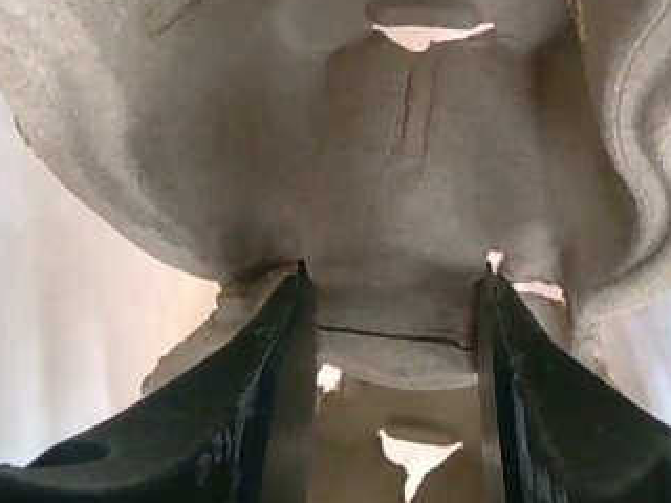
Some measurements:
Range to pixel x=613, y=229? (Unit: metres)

Around 0.123 m.

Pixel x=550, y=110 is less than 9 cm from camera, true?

No

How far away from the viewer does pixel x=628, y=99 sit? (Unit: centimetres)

It's about 10.2 cm away.

